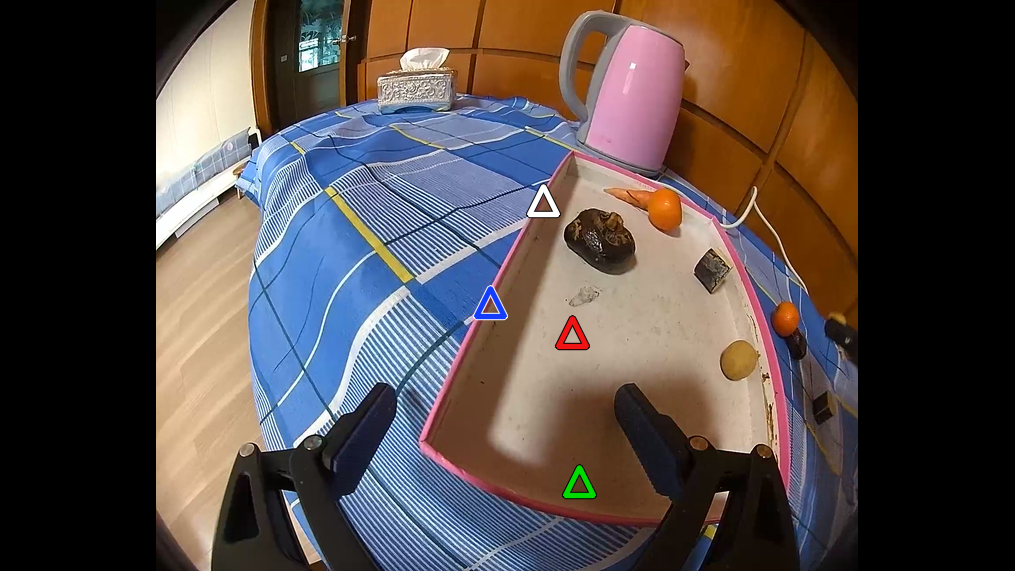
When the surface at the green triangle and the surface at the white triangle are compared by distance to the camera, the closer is the surface at the green triangle.
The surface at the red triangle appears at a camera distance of 5.3 inches.
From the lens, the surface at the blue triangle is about 4.2 inches away.
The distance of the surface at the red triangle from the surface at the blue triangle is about 2.0 inches.
